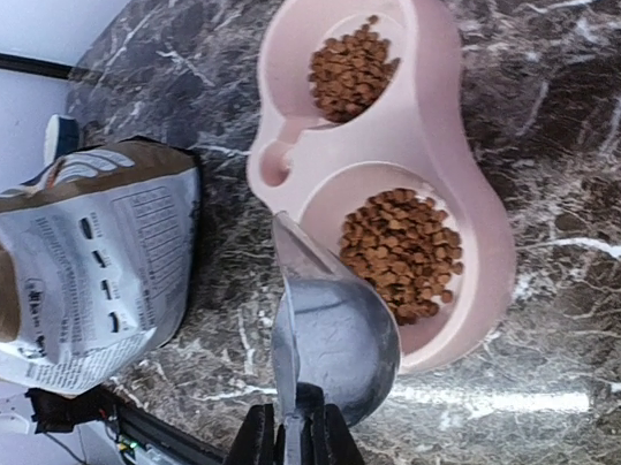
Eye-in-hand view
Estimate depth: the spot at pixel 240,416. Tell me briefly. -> Seen from the camera, the spot at pixel 240,416 lies at a depth of 15.3 in.
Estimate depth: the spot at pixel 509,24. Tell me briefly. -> Seen from the camera, the spot at pixel 509,24 lies at a depth of 8.7 in.
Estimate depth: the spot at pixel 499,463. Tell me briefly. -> Seen from the camera, the spot at pixel 499,463 lies at a depth of 8.9 in.
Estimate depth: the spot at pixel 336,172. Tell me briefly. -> Seen from the camera, the spot at pixel 336,172 lies at a depth of 9.9 in.
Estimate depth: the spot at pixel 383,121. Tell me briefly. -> Seen from the camera, the spot at pixel 383,121 lies at a depth of 9.1 in.
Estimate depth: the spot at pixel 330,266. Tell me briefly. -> Seen from the camera, the spot at pixel 330,266 lies at a depth of 4.8 in.
